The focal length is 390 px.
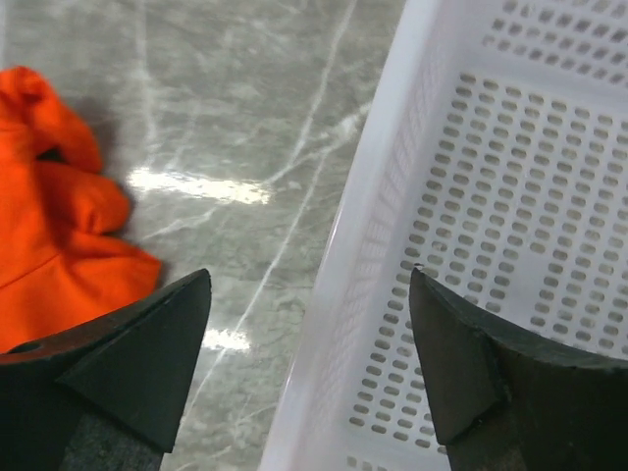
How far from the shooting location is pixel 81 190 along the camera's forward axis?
253 mm

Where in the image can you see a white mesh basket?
[392,196]

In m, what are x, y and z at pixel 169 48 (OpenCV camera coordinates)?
(-0.110, -0.133, 0.275)

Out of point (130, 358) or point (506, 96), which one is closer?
point (130, 358)

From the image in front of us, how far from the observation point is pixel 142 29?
27.6 centimetres

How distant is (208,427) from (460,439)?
233 millimetres

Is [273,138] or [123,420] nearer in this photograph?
[123,420]

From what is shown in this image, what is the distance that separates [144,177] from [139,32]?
0.105 m

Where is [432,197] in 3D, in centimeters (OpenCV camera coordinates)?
(7.7, -2.5, 26.7)

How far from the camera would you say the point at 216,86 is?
27.4 cm

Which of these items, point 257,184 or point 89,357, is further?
point 257,184

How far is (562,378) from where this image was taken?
5.5 centimetres

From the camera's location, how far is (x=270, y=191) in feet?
0.895

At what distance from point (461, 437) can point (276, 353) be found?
0.194 m

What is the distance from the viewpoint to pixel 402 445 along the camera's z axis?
270 mm

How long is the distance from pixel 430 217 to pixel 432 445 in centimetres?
16.1

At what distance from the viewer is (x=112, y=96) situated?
0.911 feet

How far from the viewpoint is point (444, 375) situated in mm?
109
